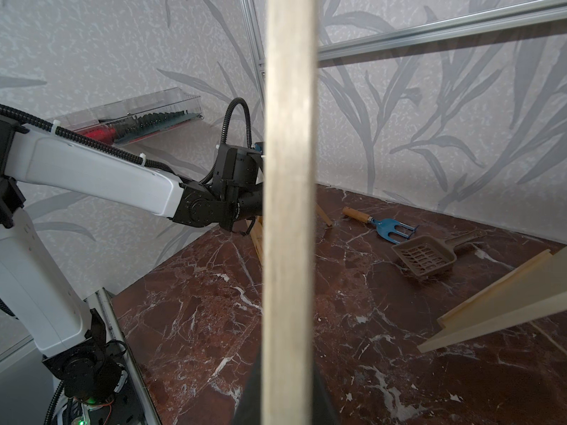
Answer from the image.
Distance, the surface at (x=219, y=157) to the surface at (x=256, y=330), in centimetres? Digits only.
31.7
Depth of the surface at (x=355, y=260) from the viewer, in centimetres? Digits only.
56.1
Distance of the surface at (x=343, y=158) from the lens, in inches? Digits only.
31.7
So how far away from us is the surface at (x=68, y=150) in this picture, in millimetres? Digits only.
272
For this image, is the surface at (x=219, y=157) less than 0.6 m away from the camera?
Yes.
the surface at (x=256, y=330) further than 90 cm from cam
No.
